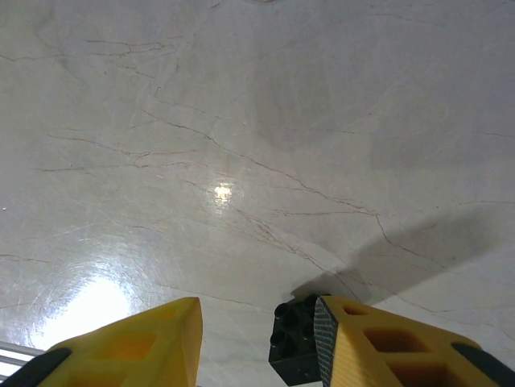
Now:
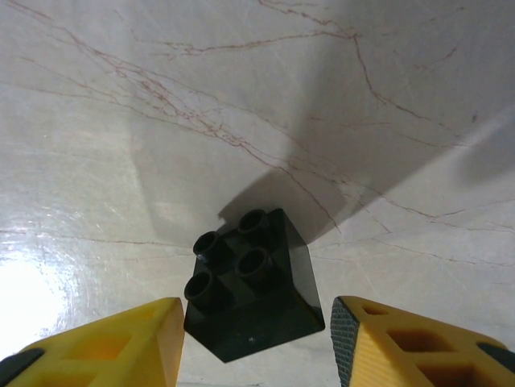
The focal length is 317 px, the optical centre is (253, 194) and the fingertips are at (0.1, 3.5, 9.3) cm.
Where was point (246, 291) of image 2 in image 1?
[305, 346]
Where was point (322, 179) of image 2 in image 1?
[356, 281]
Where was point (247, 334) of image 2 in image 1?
[304, 371]
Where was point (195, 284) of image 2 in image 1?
[275, 337]
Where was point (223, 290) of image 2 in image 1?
[292, 344]
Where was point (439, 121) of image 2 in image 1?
[430, 258]
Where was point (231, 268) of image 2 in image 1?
[297, 330]
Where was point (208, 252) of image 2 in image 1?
[283, 317]
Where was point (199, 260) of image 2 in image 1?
[277, 319]
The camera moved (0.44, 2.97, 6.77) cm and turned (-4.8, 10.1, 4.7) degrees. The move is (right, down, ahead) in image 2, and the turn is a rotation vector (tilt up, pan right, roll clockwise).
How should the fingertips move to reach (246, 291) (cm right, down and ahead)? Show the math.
Same point in image 1: (305, 346)
Lens distortion: small
With the camera's turn undone = (305, 346) rotated by (4.8, -10.1, -4.7) degrees = (258, 310)
Parallax in y = 310 − 291 = 19 px
Pixels from centre = 310 − 194 = 116 px
Depth = (focal length × move down − pixels from centre × move ahead) / parallax = (317 × 2.97 − 116 × 6.77) / 19 = (941.49 − 785.32) / 19 = 156.17 / 19 = 8.2 cm
Right of the camera = (x − centre x) × depth / focal length = (246 − 253) × 8.2 / 317 = -0.2 cm
Down from the camera = (y − centre y) × depth / focal length = (291 − 194) × 8.2 / 317 = 2.5 cm
From the fingertips = (right, down, depth) − fingertips = (-0.2, 2.5, 8.2) − (0.1, 3.5, 9.3) = (-0.3, -1.0, -1.1) cm
Between the fingers? maybe
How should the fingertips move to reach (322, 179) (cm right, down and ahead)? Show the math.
Same point in image 1: (356, 281)
Lens distortion: small
With the camera's turn undone = (356, 281) rotated by (4.8, -10.1, -4.7) degrees = (301, 244)
Parallax in y = 244 − 179 = 65 px
Pixels from centre = 244 − 194 = 50 px
Depth = (focal length × move down − pixels from centre × move ahead) / parallax = (317 × 2.97 − 50 × 6.77) / 65 = (941.49 − 338.5) / 65 = 602.99 / 65 = 9.3 cm
Right of the camera = (x − centre x) × depth / focal length = (322 − 253) × 9.3 / 317 = 2.0 cm
Down from the camera = (y − centre y) × depth / focal length = (179 − 194) × 9.3 / 317 = -0.4 cm
From the fingertips = (right, down, depth) − fingertips = (2.0, -0.4, 9.3) − (0.1, 3.5, 9.3) = (1.9, -3.9, 0.0) cm
Between the fingers? no
